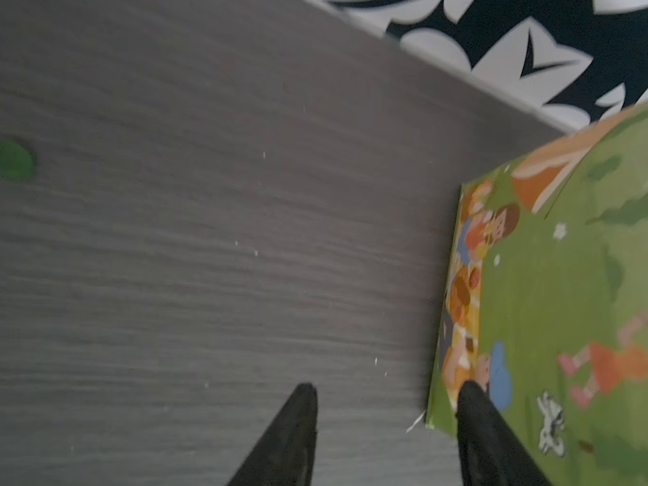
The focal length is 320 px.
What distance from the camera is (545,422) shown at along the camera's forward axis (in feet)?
0.483

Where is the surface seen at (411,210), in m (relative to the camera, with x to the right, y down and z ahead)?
(0.084, -0.029, 0.291)

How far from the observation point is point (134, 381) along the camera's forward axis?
0.727 ft

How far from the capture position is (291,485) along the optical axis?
0.260 feet

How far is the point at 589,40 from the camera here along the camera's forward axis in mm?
297

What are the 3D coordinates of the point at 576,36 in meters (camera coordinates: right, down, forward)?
(0.280, -0.214, 0.296)

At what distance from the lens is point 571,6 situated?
0.894 feet

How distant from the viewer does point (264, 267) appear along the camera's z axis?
251 millimetres

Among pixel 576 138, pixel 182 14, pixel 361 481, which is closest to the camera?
pixel 576 138

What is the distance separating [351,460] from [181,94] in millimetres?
281

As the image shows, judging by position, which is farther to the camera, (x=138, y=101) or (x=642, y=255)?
(x=138, y=101)

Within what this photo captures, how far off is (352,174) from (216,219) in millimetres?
115

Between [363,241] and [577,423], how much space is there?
0.181 meters

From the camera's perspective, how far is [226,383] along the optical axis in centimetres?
23.2

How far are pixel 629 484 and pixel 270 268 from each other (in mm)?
221

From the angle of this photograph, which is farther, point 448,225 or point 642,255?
point 448,225

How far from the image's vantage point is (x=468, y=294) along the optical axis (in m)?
0.225

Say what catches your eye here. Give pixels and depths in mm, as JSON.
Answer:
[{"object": "bag", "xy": [634, 317], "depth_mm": 118}]
